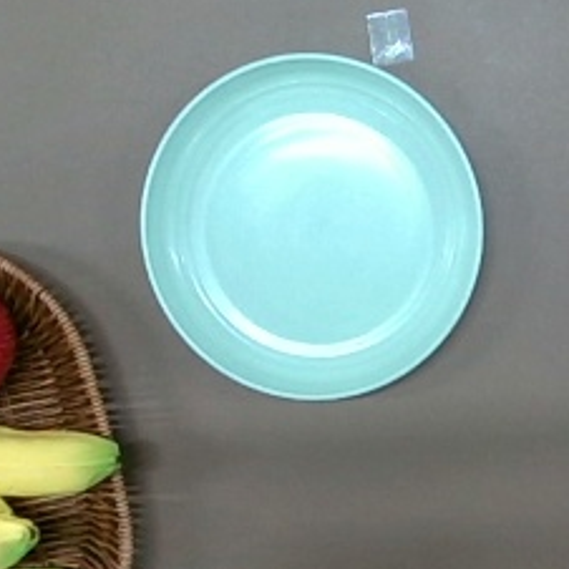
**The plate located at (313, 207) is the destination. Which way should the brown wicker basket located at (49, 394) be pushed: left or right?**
Right.

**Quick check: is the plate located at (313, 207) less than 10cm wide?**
No.

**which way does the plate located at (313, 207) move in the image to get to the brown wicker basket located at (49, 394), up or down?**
Down.

